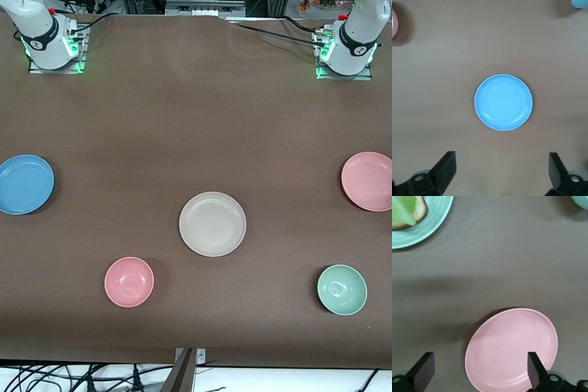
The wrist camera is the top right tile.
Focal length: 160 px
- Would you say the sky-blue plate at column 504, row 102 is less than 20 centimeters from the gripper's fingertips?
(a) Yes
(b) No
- b
